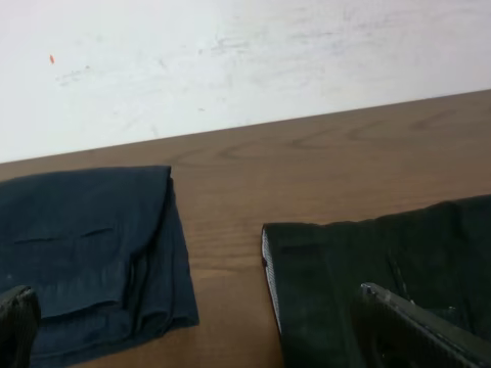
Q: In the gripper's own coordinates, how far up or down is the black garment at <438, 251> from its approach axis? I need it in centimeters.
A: 11 centimeters down.
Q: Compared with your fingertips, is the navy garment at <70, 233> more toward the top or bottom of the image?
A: Top.
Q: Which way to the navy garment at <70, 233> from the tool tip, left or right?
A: Left.
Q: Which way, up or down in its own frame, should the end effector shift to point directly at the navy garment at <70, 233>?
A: Down.
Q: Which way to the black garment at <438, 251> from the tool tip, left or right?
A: Right.
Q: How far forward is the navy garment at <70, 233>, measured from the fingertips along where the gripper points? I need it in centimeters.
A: 19 centimeters.
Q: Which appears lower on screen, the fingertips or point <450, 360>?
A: Point <450, 360>.
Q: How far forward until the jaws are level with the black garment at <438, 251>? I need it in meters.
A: 0.16 meters.
